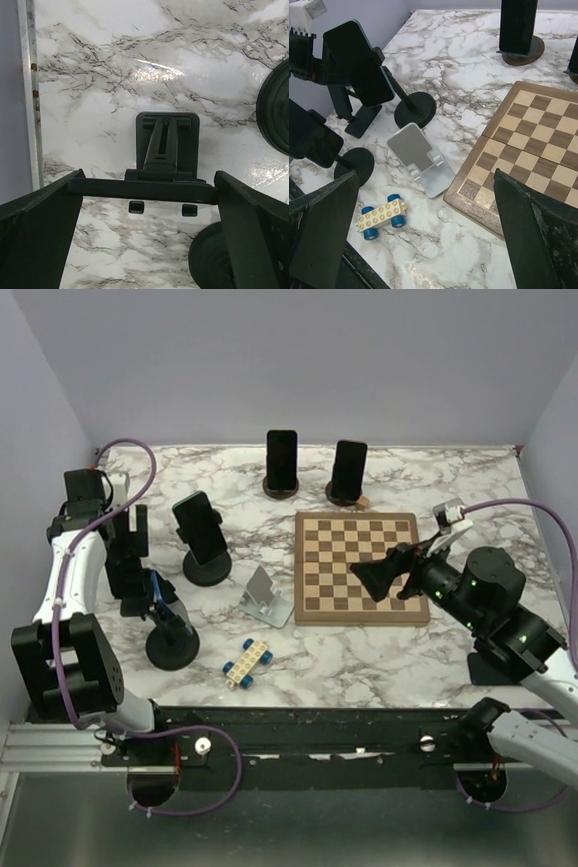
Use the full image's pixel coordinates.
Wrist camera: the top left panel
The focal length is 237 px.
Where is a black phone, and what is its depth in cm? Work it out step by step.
Pixel: (145, 189)
Edge pixels: (67, 183), (217, 194)
Apparent size = sqrt((217 - 67)^2 + (194 - 183)^2) = 150 px
Actual size: about 6.9 cm
Depth = focal length * actual size / apparent size = 237 * 6.9 / 150 = 10.9 cm
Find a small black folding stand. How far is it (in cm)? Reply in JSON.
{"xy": [167, 144], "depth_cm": 20.3}
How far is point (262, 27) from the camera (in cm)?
23.3
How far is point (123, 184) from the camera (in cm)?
10.3
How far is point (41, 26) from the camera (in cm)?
25.4
